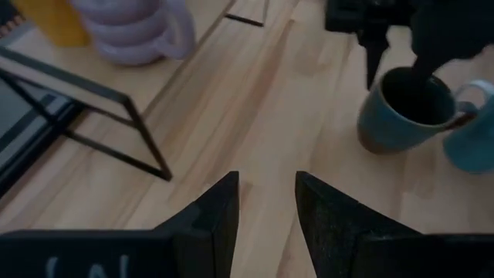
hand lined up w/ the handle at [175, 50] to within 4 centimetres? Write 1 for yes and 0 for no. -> 0
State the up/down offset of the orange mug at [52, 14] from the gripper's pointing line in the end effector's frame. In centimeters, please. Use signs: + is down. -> -9.1
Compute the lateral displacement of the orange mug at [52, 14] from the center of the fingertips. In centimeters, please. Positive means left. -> 21.1
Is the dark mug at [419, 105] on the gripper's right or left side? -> right
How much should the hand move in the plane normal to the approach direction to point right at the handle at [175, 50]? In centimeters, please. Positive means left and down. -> (8.5, -5.6)
